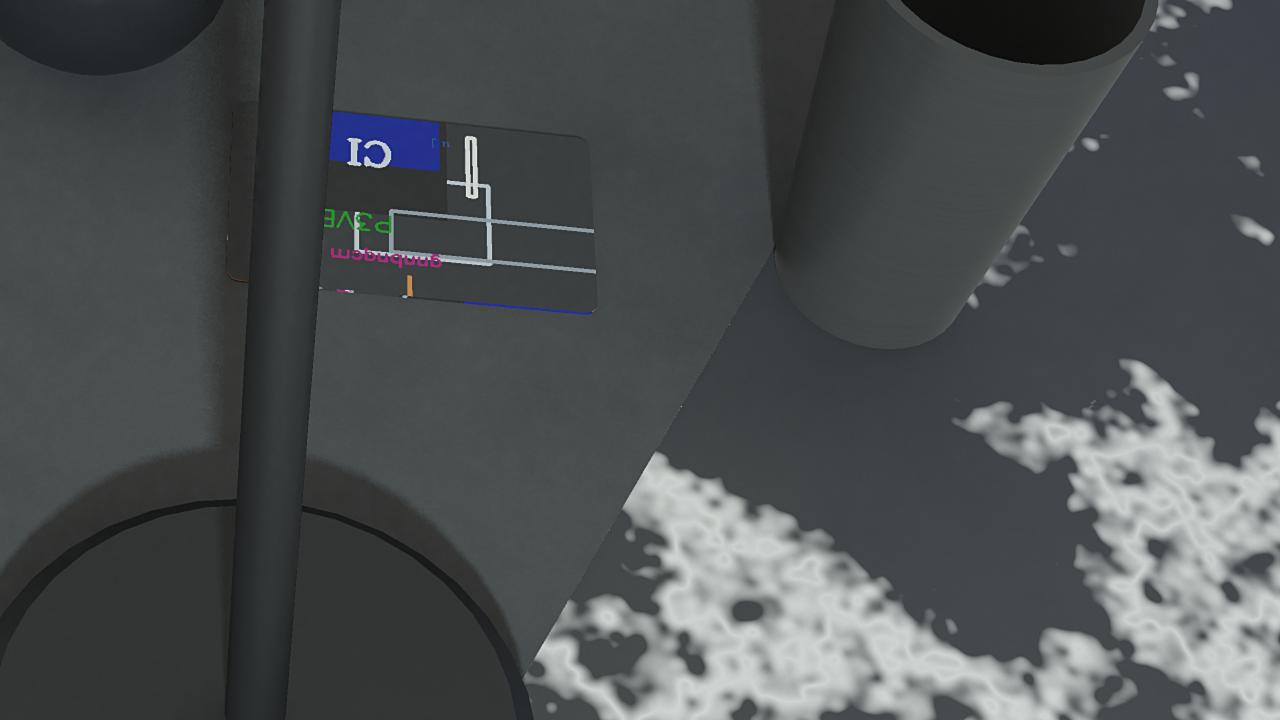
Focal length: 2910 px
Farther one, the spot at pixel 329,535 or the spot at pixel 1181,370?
The spot at pixel 1181,370.
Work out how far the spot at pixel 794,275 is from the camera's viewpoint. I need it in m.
0.684 m.
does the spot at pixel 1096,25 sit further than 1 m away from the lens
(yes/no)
No.
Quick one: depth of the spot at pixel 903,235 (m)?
0.649 m.
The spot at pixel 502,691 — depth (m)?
0.586 m.
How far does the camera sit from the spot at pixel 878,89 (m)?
0.619 m.
